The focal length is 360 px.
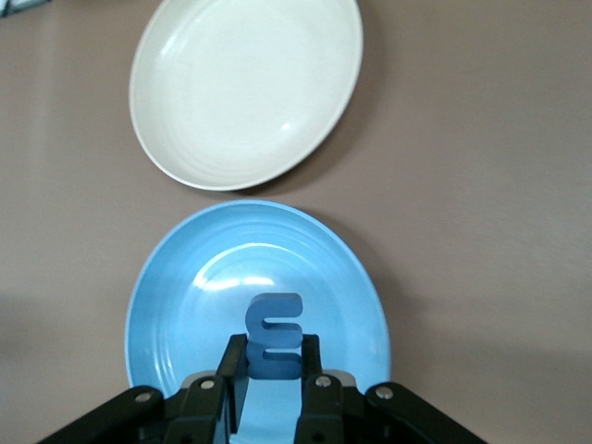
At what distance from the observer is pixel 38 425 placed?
32.5cm

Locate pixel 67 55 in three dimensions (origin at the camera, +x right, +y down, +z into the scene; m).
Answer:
(-0.241, -0.177, 0.371)

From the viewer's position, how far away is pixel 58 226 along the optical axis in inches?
13.61

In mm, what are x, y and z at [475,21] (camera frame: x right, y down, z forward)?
(119, -135, 237)

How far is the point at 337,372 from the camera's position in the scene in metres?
0.135

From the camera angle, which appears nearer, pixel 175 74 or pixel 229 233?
pixel 229 233

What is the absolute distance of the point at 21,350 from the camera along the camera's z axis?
343 millimetres

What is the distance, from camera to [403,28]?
253mm

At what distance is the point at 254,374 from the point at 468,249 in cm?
15.3

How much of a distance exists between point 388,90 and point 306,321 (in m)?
0.171

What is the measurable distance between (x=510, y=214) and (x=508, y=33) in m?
0.118

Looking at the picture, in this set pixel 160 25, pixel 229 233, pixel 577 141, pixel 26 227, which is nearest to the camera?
pixel 577 141

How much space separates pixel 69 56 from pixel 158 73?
140 millimetres

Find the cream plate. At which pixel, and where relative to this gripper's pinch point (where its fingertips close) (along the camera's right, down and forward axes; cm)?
[241, 88], offset (-3.5, -16.9, 12.5)

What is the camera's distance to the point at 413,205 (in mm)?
237

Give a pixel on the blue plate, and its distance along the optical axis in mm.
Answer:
(185, 287), 277 mm

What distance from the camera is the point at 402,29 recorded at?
253 millimetres

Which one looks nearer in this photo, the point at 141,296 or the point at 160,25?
the point at 141,296

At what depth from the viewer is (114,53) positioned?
0.349 meters
